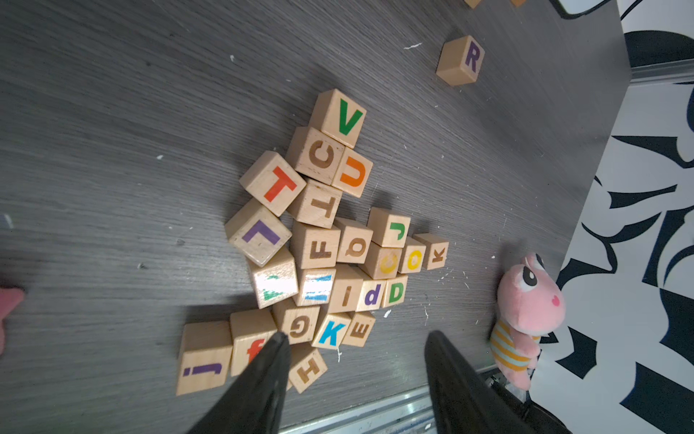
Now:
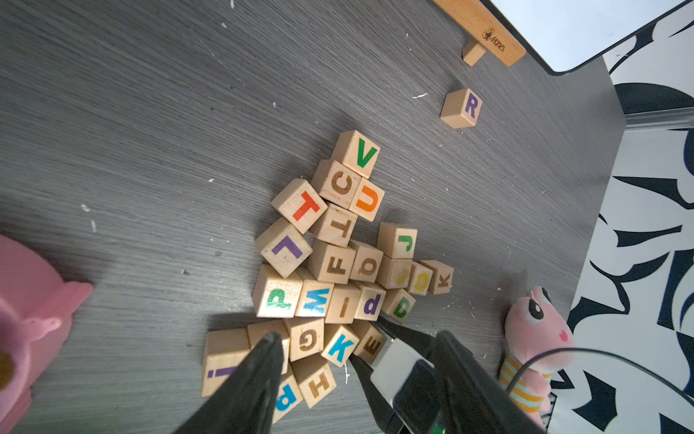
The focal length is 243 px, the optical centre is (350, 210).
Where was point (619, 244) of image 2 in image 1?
[612, 206]
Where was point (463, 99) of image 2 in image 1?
[463, 49]
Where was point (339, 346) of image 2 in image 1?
[330, 332]
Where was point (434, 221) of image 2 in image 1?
[428, 192]
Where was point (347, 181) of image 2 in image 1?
[328, 151]
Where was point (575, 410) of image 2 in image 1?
[557, 361]
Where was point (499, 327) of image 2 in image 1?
[492, 293]
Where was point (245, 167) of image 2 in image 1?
[203, 139]
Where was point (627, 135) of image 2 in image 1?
[631, 90]
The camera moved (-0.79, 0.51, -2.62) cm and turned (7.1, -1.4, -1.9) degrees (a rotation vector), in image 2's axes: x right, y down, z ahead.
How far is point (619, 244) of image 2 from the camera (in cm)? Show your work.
In image 1: (612, 206)
Lens distortion: small
Without the rotation = (612, 206) rotated by (-7.1, 1.4, 1.9) degrees = (627, 246)
Parallax in x = 627 - 619 = 8 px, too small to triangulate
Depth ≈ 63.5 cm
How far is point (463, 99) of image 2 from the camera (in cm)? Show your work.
In image 1: (463, 49)
Lens distortion: small, but non-square pixels can throw off triangulation
Depth ≈ 26.7 cm
